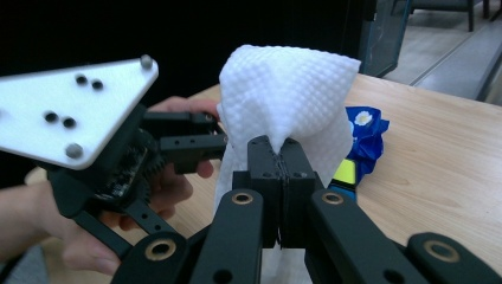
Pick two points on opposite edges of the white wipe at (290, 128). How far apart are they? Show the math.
True size ≈ 6.2 cm
Edge pixels: (224, 126), (350, 131)
Apparent size = √((350 − 224)² + (131 − 126)²) = 126 px
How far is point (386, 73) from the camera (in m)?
1.86
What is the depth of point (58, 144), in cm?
9.6
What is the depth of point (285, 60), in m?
0.10
